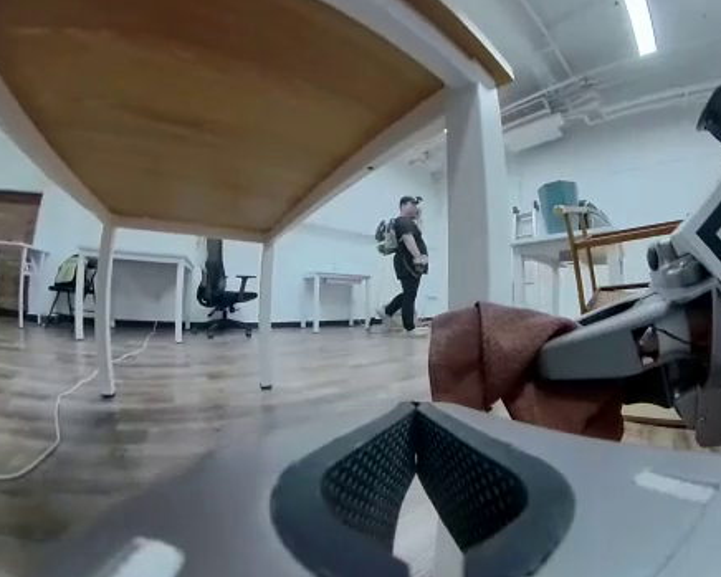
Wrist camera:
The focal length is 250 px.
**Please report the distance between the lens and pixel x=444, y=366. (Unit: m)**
Roughly 0.17 m.

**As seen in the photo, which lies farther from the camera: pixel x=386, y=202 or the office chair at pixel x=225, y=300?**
Pixel x=386, y=202 is farther.

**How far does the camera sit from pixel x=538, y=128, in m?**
2.48 m, roughly.

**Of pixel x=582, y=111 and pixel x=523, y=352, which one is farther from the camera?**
pixel x=582, y=111

